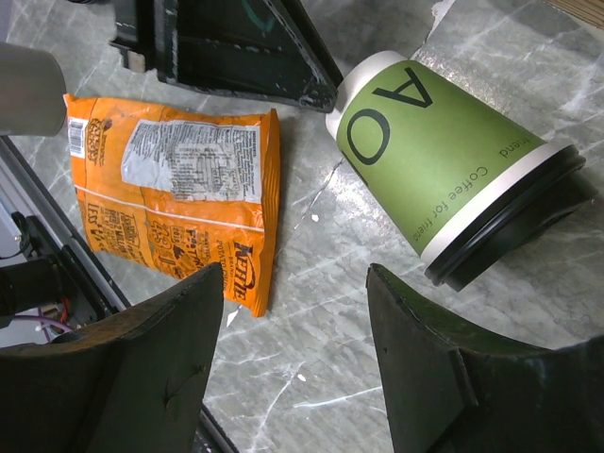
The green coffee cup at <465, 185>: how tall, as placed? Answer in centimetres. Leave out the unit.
9.3

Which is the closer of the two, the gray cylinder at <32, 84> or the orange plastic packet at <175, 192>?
orange plastic packet

